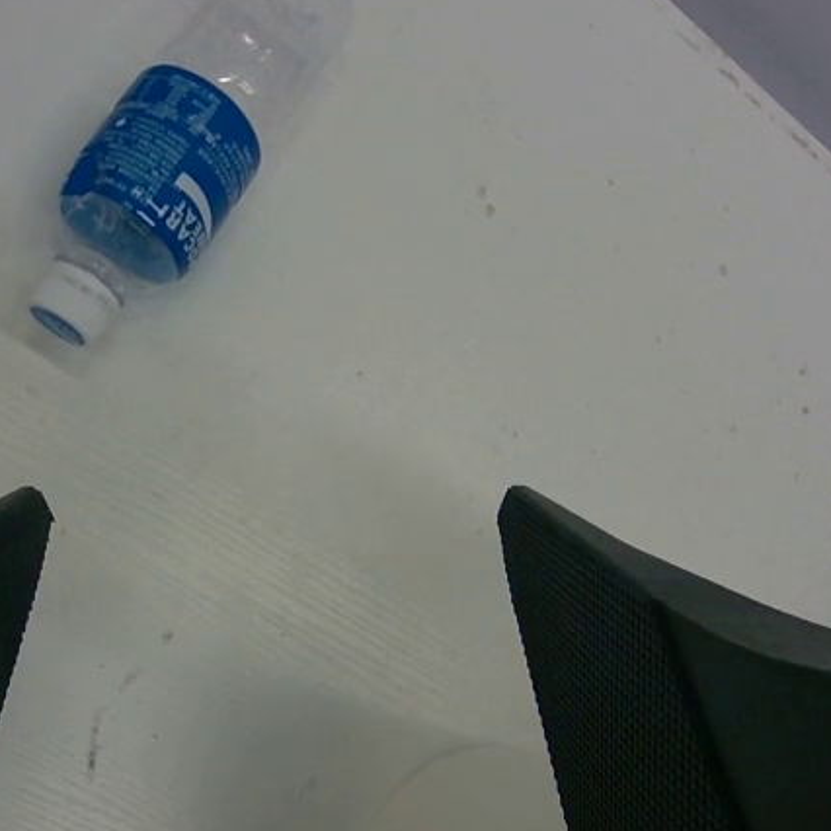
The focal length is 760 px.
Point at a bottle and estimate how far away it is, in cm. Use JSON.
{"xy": [151, 188], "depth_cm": 28.8}
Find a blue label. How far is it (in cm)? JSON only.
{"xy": [172, 155], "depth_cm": 29.3}
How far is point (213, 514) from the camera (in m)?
0.337
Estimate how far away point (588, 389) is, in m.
0.429
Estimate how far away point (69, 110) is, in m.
0.345
